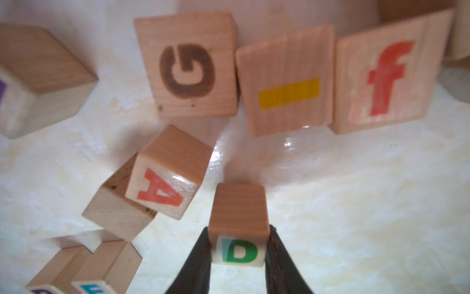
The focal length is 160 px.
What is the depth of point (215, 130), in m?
0.095
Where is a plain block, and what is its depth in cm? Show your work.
Pixel: (239, 223)
Edge pixels: (209, 222), (269, 227)
Apparent size = √((269 − 209)² + (227 − 222)²) = 60 px
Real size ≈ 2.9 cm
Distance from the camera = focal length × real size ÷ apparent size = 160 × 2.9 ÷ 60 = 7.7 cm
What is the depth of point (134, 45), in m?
0.079
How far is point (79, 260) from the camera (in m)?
0.150
